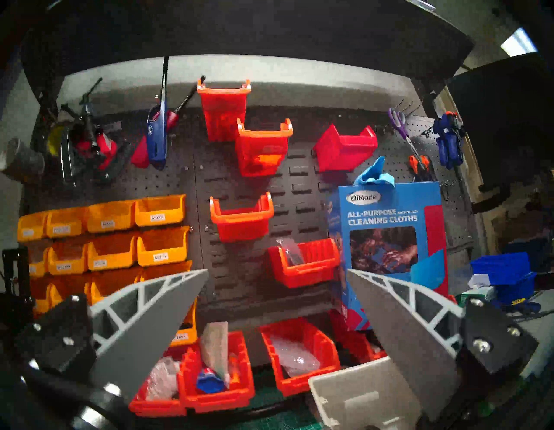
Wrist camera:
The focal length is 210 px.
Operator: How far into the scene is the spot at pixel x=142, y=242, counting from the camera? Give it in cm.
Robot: Approximately 38.8 cm.
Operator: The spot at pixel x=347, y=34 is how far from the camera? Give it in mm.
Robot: Approximately 544 mm.
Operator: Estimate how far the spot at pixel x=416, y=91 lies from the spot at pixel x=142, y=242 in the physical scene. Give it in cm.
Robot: Approximately 118.0 cm.
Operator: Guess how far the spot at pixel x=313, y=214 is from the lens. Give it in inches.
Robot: Approximately 21.4 in.
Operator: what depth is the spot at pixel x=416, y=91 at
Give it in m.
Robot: Approximately 0.840 m.
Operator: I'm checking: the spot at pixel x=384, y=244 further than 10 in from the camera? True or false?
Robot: True.
